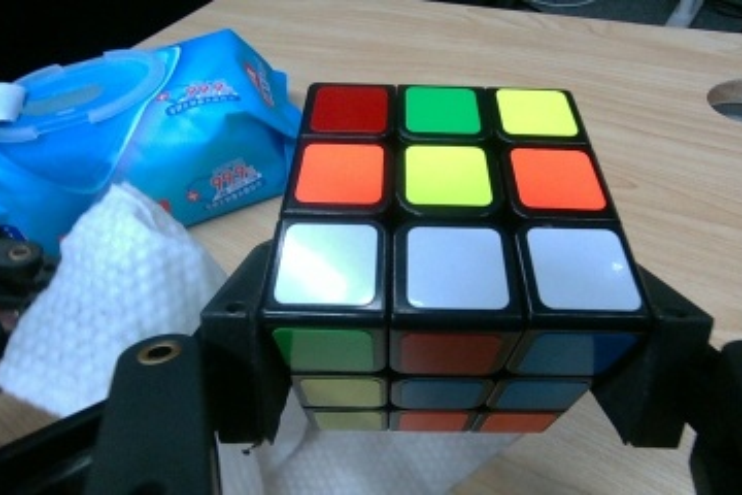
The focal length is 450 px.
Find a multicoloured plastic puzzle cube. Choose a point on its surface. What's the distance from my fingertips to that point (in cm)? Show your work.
Where the fingertips would meet: at (422, 273), depth ≈ 11.2 cm
Multicoloured plastic puzzle cube: at (446, 238), depth ≈ 7.4 cm
Ahead = object depth - fingertip depth = 7.4 - 11.2 = -3.8 cm
Right of the fingertips ≈ 0.1 cm
Down from the fingertips ≈ -0.8 cm
Distance = √(ahead² + right² + down²) = √((-3.8)² + 0.1² + (-0.8)²) = 3.9 cm
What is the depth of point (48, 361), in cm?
9.8
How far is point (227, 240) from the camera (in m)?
0.26
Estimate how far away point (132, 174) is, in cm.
23.5
